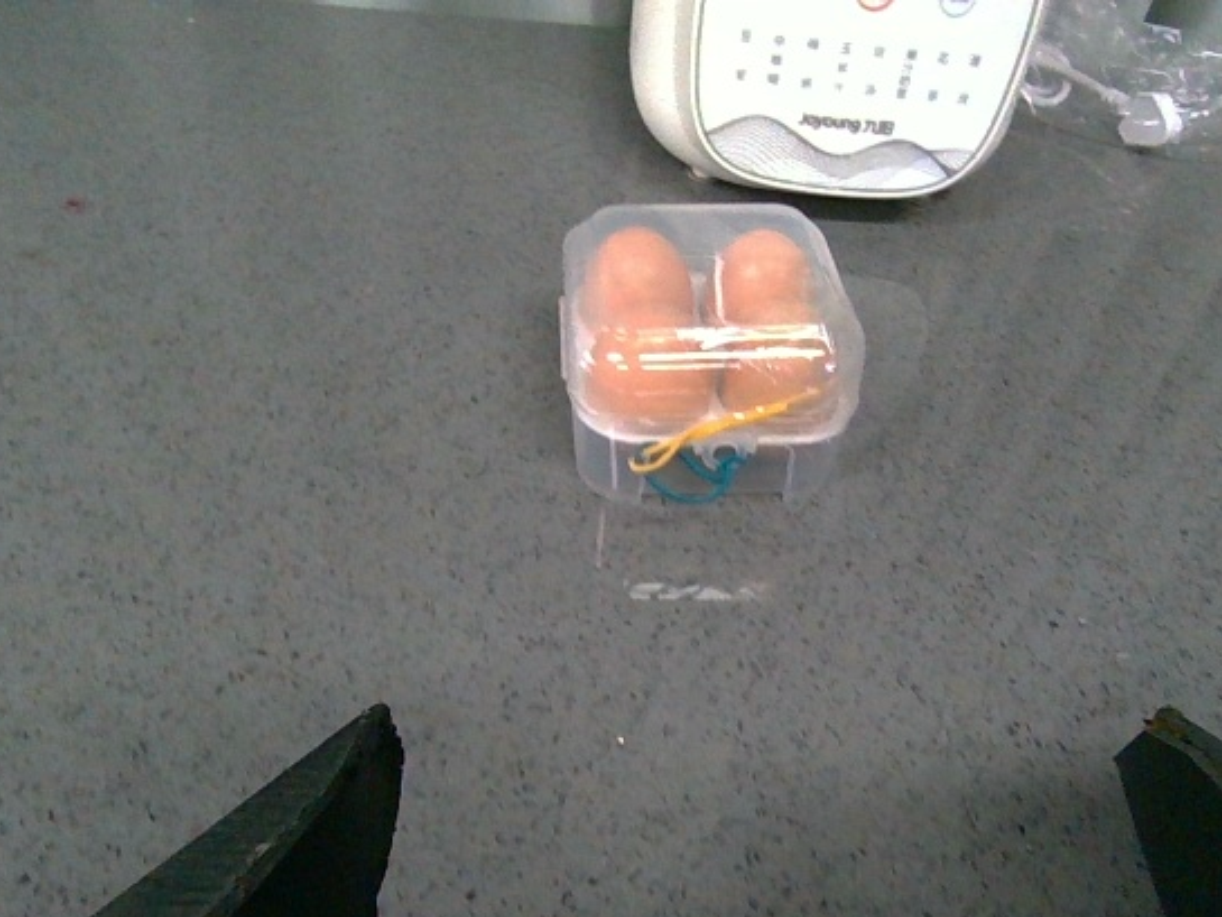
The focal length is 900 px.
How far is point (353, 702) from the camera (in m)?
0.251
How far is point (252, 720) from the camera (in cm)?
24.4
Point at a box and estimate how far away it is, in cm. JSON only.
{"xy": [714, 346], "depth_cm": 28.5}
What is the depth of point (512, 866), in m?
0.225
